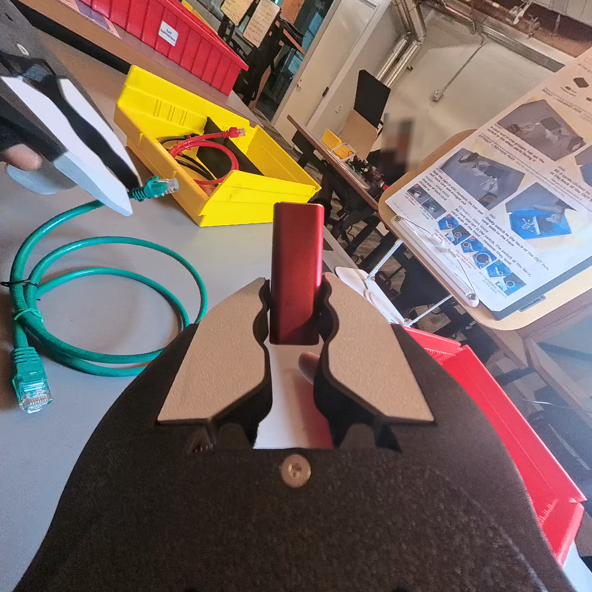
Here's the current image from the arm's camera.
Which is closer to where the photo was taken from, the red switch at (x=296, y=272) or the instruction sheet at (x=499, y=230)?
The red switch.
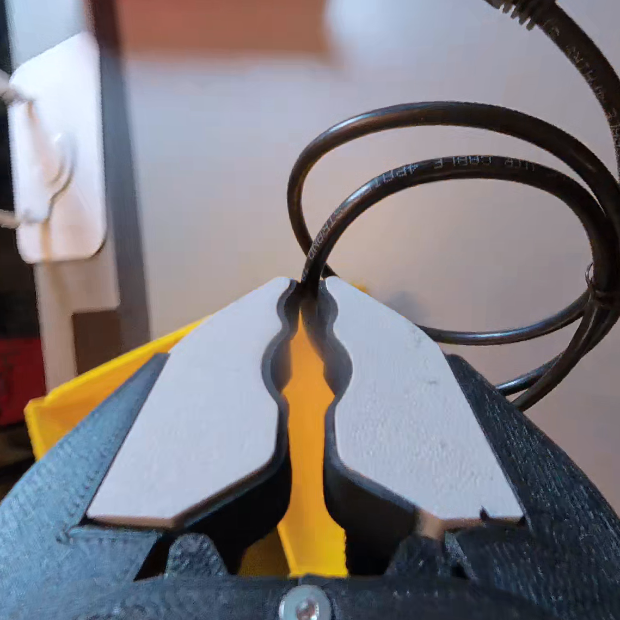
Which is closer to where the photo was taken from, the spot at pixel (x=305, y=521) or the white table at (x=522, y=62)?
The white table at (x=522, y=62).
